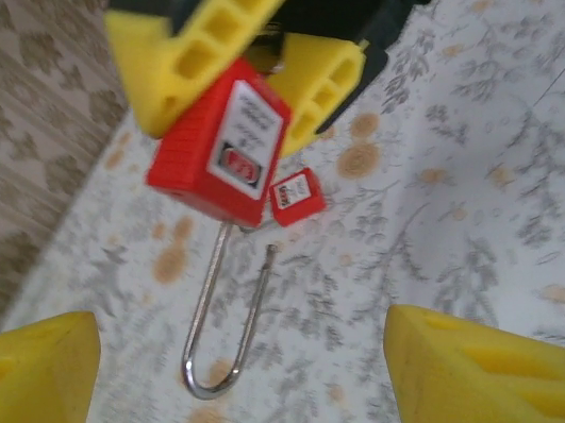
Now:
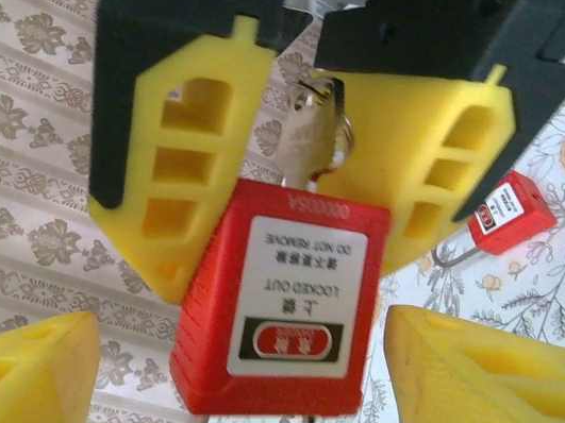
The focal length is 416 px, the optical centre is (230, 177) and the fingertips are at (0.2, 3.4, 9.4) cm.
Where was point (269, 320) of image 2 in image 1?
[232, 147]
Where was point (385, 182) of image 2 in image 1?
[293, 94]
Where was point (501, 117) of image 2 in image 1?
[357, 72]
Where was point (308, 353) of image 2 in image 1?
[245, 177]
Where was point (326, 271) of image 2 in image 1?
[262, 131]
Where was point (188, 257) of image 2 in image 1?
[187, 99]
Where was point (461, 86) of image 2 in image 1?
[347, 45]
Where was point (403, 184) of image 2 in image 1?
[302, 97]
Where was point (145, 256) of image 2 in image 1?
[162, 86]
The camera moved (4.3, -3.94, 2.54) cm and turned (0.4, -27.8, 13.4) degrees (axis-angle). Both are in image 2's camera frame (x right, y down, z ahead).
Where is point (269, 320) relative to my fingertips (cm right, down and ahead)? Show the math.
Match in image 1: (232, 147)
Lens distortion: small
With the camera's turn undone = (232, 147) rotated by (-0.4, 27.8, -13.4) degrees = (441, 121)
Parallax in y = 121 - 320 = -199 px
Pixels from centre = 121 - 177 = -56 px
Depth = (focal length * move down - pixels from centre * move ahead) / parallax = (416 * (-3.94) - (-56) * 2.54) / (-199) = (-1639.04 - (-142.24)) / (-199) = -1496.8 / (-199) = 7.5 cm
Right of the camera = (x - centre x) * depth / focal length = (269 - 230) * 7.5 / 416 = 0.7 cm
Down from the camera = (y - centre y) * depth / focal length = (320 - 177) * 7.5 / 416 = 2.6 cm
Offset = (right, down, depth) - fingertips = (0.7, 2.6, 7.5) - (0.2, 3.4, 9.4) = (0.5, -0.8, -1.9) cm
Is that point where the fingertips would close? maybe
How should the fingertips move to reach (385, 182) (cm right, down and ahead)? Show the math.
Match in image 1: (293, 94)
Lens distortion: small
With the camera's turn undone = (293, 94) rotated by (-0.4, 27.8, -13.4) degrees = (506, 38)
Parallax in y = 38 - 182 = -144 px
Pixels from centre = 38 - 177 = -139 px
Depth = (focal length * move down - pixels from centre * move ahead) / parallax = (416 * (-3.94) - (-139) * 2.54) / (-144) = (-1639.04 - (-353.06)) / (-144) = -1285.98 / (-144) = 8.9 cm
Right of the camera = (x - centre x) * depth / focal length = (385 - 230) * 8.9 / 416 = 3.3 cm
Down from the camera = (y - centre y) * depth / focal length = (182 - 177) * 8.9 / 416 = 0.1 cm
Offset = (right, down, depth) - fingertips = (3.3, 0.1, 8.9) - (0.2, 3.4, 9.4) = (3.1, -3.3, -0.5) cm
Is that point where the fingertips would close? no
